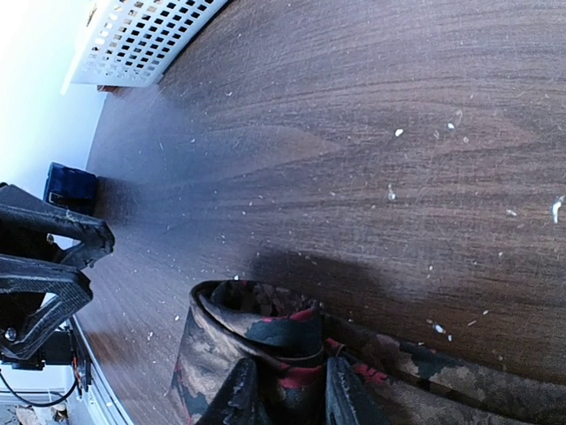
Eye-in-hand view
What's the range from the camera to the small blue mug at (72, 185)? Round it.
38 centimeters

quick q: the wooden table at (354, 133) under 6 centimeters from the cam?
no

Answer this for the image: pixel (47, 93) closer to the camera than pixel (530, 358)?
no

What depth does the camera see pixel (432, 30) at? Round it.
11 centimeters

What is the distance between the camera and pixel (176, 274)? Round it.
20 centimeters

How far back from the lens is pixel (528, 363)? Round it.
6 centimeters

How much is the distance from pixel (176, 274) to the wooden table at (354, 133)? Round it.
15 centimeters

Please tell me the depth of pixel (494, 252) as seen from the camera. Round it.
8 centimeters

